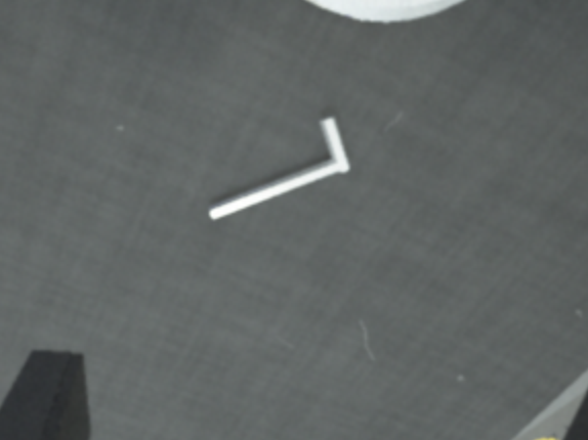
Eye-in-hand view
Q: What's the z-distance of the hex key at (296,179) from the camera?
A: 20.9 cm
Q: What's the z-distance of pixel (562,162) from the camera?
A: 23.2 cm
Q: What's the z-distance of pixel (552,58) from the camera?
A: 21.1 cm
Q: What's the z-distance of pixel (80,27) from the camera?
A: 17.2 cm
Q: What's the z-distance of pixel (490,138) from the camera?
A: 22.1 cm
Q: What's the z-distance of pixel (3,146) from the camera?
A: 18.5 cm
